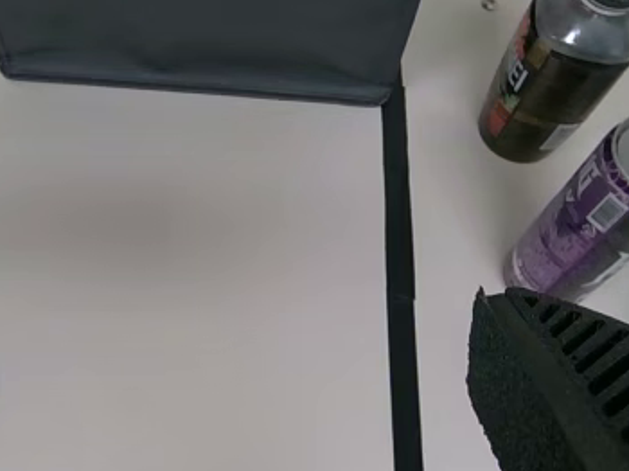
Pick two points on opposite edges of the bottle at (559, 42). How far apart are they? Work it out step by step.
Real size ≈ 6.9 cm
Edges: (521, 23), (621, 74)
Size in pixels = √((621 - 521)² + (74 - 23)²) = 112 px
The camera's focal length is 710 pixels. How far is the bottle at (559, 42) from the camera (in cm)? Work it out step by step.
Depth = focal length × real size / size in pixels = 710 × 6.9 / 112 = 43.7 cm
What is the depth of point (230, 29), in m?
0.489
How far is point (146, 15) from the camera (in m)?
0.481
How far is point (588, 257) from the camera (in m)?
0.404
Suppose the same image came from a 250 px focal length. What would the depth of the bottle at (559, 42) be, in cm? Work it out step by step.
Depth = focal length × real size / size in pixels = 250 × 6.9 / 112 = 15.4 cm
